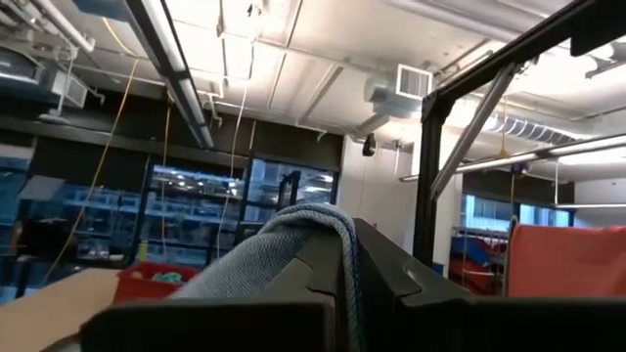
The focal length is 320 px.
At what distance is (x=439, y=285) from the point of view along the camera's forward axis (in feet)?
0.203

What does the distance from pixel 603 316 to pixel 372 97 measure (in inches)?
89.95

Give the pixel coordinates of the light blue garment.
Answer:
[318,230]

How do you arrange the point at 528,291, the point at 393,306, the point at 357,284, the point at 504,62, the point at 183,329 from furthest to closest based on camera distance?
the point at 528,291 → the point at 504,62 → the point at 357,284 → the point at 393,306 → the point at 183,329

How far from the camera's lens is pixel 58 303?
185.4 cm

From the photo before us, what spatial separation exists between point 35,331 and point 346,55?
2352 millimetres

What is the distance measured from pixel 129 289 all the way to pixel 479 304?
2.416 m

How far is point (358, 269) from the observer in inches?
3.37

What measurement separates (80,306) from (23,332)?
16.86 inches

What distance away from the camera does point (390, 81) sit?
7.109ft

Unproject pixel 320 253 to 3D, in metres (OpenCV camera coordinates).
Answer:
(0.001, 0.018, 0.077)

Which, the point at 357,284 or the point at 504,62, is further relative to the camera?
the point at 504,62

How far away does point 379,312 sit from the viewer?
70mm

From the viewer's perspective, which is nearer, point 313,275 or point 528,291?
point 313,275

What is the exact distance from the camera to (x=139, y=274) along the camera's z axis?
7.031 ft

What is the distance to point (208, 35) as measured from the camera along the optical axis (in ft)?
7.592

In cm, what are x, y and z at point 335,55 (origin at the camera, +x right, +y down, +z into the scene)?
(14.7, -89.5, 228.9)

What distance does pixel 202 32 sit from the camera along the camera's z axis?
2287 mm
